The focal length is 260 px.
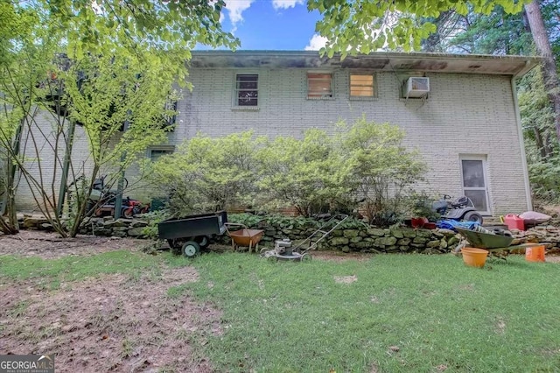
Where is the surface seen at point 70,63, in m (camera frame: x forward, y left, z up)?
(5.87, 4.81, 2.82)

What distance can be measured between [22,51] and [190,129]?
14.7 ft

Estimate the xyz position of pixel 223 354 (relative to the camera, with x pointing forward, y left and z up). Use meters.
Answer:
(2.07, 0.46, -1.36)

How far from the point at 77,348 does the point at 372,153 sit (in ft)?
19.0

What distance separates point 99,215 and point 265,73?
23.5 ft

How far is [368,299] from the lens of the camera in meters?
3.20

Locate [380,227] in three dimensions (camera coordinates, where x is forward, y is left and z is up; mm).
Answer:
(6328, -2479, -1007)

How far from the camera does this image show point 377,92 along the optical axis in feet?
30.1

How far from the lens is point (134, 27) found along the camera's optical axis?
3.22 m

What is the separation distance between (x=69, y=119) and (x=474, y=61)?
1216 cm

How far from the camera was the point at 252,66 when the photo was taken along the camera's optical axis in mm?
9250

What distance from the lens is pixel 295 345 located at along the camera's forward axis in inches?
86.0

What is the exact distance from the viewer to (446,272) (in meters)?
4.28

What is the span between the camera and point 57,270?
157 inches

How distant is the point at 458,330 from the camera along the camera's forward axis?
2451 mm

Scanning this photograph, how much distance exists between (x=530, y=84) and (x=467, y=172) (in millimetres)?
6440

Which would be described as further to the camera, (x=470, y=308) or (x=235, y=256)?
(x=235, y=256)

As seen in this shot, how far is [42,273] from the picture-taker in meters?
3.86

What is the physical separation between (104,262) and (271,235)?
3321mm

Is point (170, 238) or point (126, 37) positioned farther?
point (170, 238)

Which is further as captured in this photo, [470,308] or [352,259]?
[352,259]

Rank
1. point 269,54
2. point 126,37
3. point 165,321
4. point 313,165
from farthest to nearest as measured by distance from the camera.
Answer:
point 269,54 > point 313,165 > point 126,37 > point 165,321

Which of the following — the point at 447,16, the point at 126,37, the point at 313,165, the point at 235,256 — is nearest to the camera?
the point at 126,37
